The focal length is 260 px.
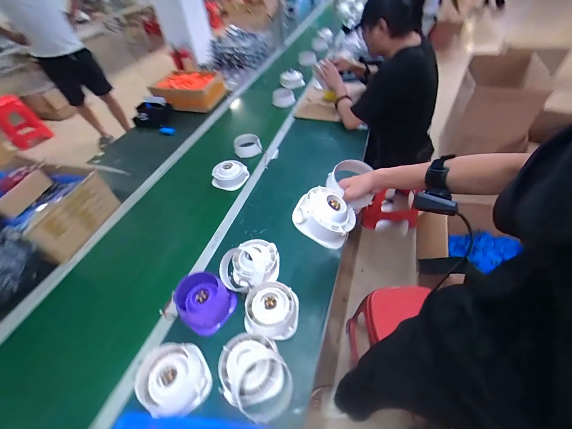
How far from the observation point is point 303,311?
1019 millimetres

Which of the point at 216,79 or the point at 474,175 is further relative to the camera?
the point at 216,79

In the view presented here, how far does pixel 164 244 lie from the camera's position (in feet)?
3.817

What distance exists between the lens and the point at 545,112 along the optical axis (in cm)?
152.8

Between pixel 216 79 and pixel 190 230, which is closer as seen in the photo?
pixel 190 230

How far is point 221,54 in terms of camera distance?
1.791m

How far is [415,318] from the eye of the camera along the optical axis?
526 millimetres

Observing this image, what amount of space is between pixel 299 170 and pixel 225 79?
896 mm

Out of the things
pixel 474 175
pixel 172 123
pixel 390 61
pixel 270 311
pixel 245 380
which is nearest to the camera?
pixel 474 175

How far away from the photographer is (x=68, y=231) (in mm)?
801

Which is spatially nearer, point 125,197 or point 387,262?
point 125,197

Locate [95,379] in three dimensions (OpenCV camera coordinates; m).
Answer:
(-0.685, 0.594, 0.932)

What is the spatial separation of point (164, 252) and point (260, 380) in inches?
31.97

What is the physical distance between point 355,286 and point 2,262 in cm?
143.1

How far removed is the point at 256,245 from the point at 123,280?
0.678 meters

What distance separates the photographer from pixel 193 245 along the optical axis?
122.0 centimetres

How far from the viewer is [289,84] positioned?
163.1cm

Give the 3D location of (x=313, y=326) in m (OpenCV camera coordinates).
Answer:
(0.107, 0.429, 0.995)

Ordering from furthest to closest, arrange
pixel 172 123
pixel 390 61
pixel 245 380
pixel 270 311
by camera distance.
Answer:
pixel 172 123 > pixel 390 61 > pixel 270 311 > pixel 245 380

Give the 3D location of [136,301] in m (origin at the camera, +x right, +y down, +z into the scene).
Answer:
(-0.631, 0.369, 1.096)

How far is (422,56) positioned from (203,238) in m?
1.256

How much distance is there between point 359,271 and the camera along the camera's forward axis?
1531mm

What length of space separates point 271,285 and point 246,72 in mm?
1621
